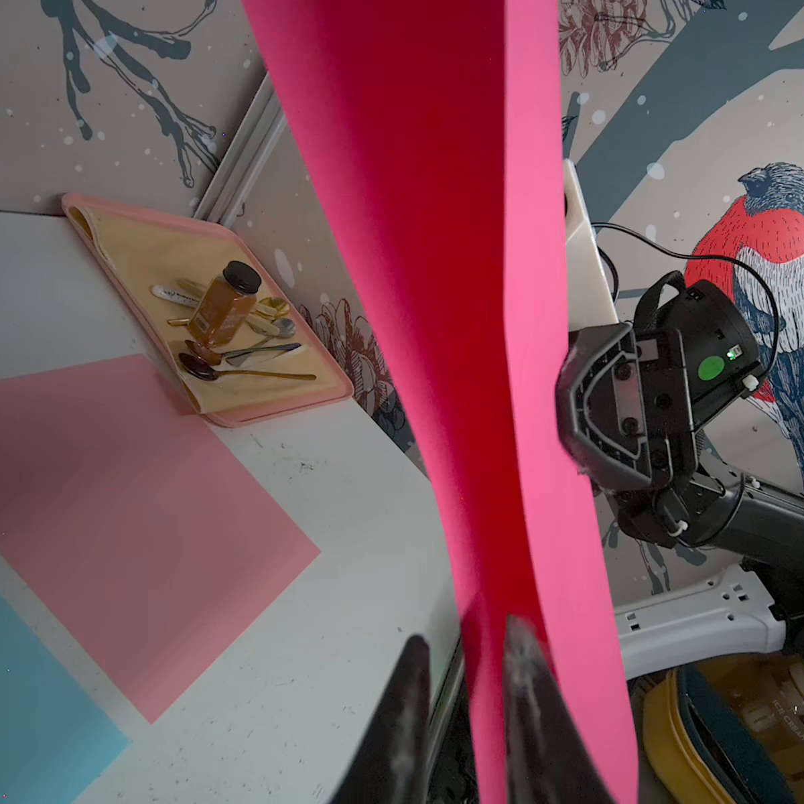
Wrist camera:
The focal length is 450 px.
width across the pink paper at (96, 481) ... 20.3cm
length (the pink paper at (96, 481)) ... 29.5cm
